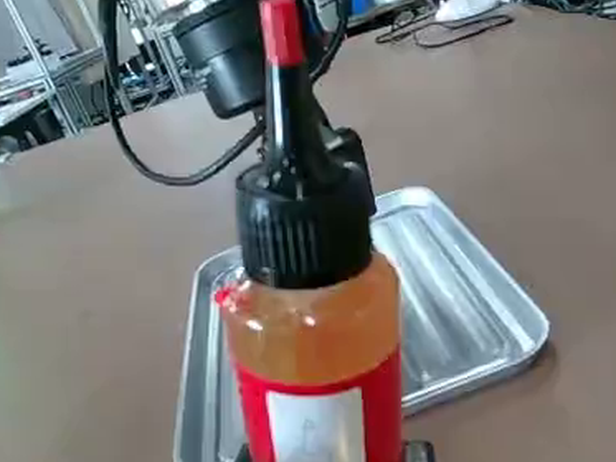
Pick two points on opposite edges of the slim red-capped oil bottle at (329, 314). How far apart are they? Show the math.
True size ≈ 3.0 cm
Edge pixels: (225, 317), (399, 313)
Size in pixels = √((399 − 225)² + (317 − 313)²) = 174 px
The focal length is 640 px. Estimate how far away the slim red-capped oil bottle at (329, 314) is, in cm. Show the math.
Distance from the camera = focal length × true size ÷ size in pixels = 640 × 3.0 ÷ 174 = 11.0 cm
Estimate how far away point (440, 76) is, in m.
0.900
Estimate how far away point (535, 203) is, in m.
0.473
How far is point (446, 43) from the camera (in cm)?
109.7
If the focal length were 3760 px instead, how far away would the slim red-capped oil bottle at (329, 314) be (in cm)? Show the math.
Distance from the camera = focal length × true size ÷ size in pixels = 3760 × 3.0 ÷ 174 = 64.8 cm
